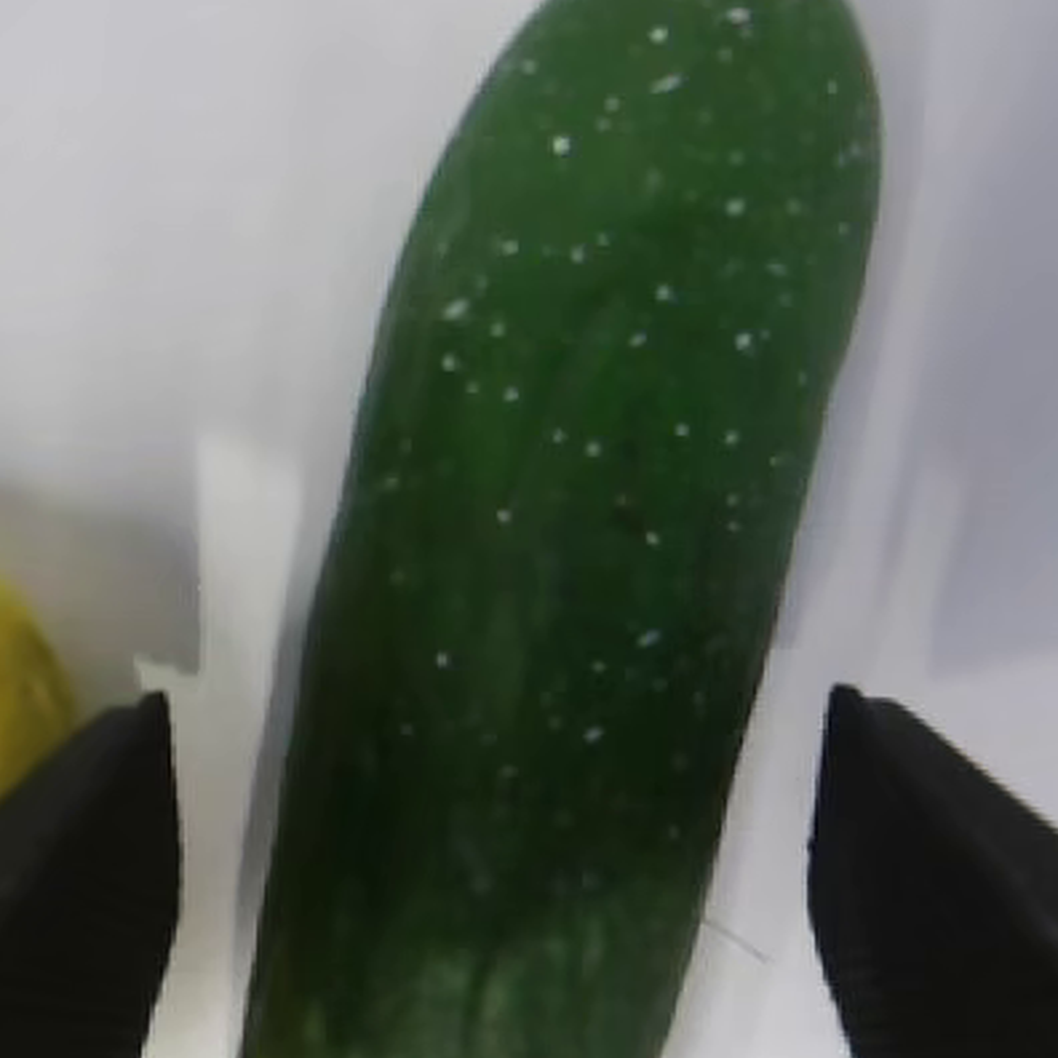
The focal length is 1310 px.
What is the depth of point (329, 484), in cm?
14.4
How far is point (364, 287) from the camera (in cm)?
14.2
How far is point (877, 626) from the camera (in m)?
0.147
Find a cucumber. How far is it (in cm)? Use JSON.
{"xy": [618, 324], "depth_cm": 10.8}
